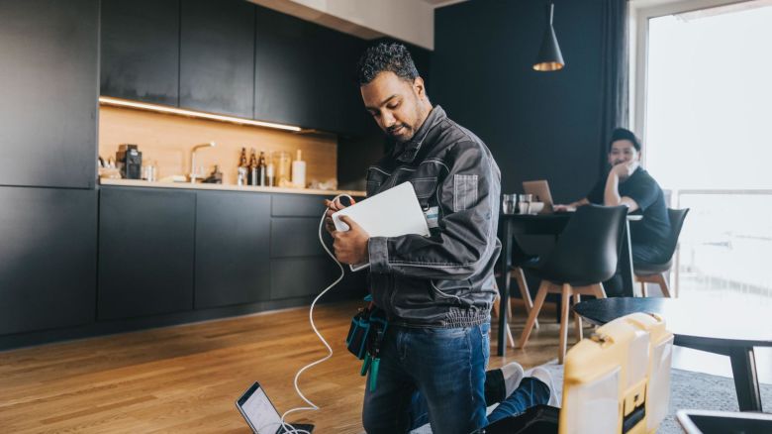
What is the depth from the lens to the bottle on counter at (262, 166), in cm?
480.3
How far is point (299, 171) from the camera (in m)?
4.984
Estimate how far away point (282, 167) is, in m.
4.957
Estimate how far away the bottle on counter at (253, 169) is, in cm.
477.3
